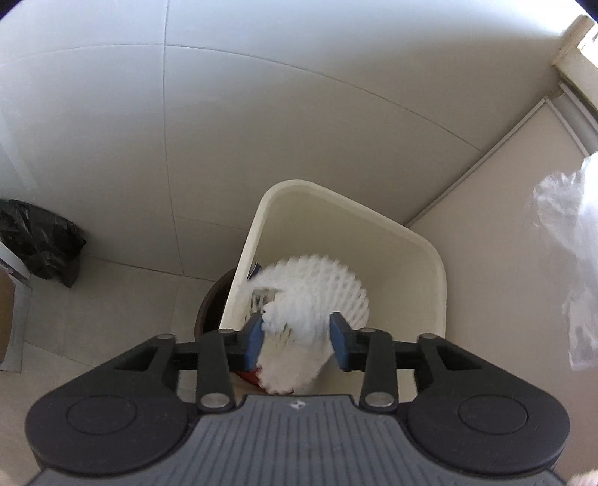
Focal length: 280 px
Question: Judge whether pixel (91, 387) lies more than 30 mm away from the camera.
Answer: yes

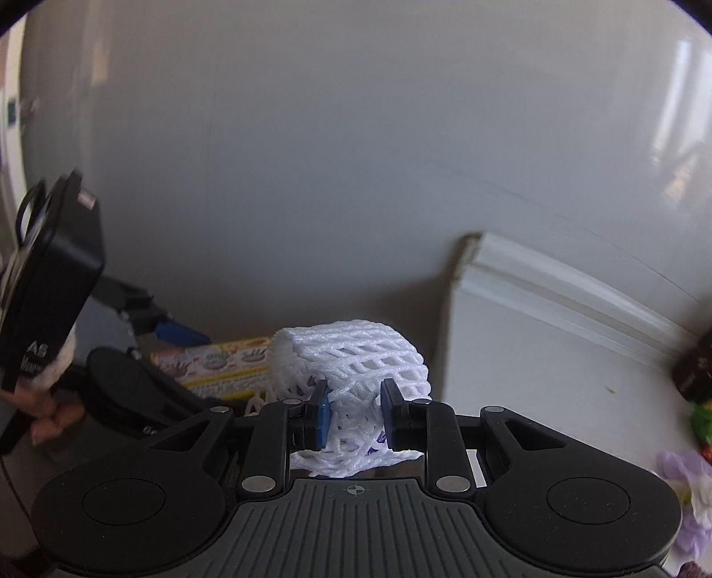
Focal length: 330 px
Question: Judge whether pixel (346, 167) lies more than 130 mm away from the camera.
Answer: yes

